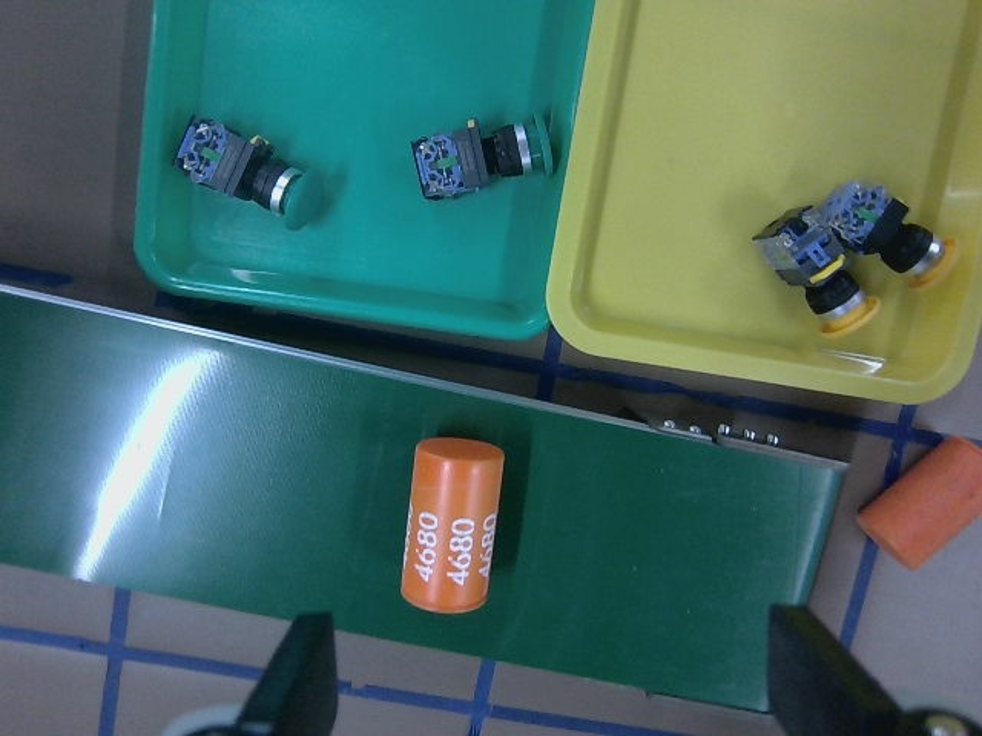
Query: Follow the gripper's pointing line: does it get within 0.67 inches of the orange cylinder located at column 458, row 471? Return a boolean.
Result: false
Query: How much approach distance remains between the fingertips and the orange cylinder located at column 458, row 471?
Result: ~8 inches
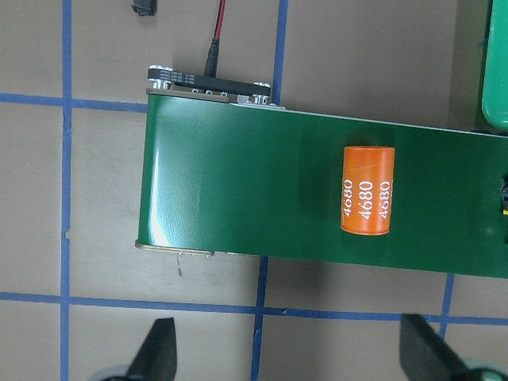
Query: How much approach distance remains between the fingertips and the orange cylinder?
Result: ~7 inches
